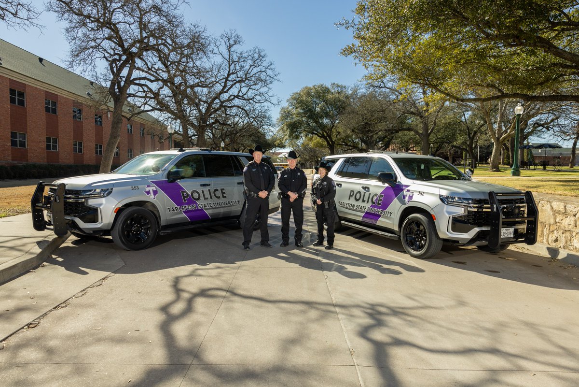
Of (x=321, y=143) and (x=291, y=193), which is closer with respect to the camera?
(x=291, y=193)

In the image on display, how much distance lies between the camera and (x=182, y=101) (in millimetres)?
21969

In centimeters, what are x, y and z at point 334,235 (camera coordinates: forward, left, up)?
(706, -91, -84)

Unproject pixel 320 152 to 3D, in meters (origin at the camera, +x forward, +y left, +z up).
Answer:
(72.94, -6.53, 8.61)

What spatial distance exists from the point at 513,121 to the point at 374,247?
31508 mm

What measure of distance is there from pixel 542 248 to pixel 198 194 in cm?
716

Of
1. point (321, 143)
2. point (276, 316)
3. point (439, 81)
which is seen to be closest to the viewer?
point (276, 316)

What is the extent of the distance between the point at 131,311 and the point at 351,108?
111 feet

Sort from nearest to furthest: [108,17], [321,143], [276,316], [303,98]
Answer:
[276,316] → [108,17] → [303,98] → [321,143]

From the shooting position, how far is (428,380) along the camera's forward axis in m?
2.71

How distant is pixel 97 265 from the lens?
568cm

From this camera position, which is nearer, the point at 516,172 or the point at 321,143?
the point at 516,172

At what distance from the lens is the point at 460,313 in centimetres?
400

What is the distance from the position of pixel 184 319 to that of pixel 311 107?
1529 inches

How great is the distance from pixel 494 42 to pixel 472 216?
338 inches

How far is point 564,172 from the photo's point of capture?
86.8 feet

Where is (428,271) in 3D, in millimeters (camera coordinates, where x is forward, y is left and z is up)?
(5625, -2254, -1258)

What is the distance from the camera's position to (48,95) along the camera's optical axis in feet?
104

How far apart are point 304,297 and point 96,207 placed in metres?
4.05

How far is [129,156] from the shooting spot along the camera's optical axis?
46.2 meters

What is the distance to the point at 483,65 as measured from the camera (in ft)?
41.0

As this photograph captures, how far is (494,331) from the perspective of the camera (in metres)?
3.58

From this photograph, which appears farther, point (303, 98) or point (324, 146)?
point (324, 146)
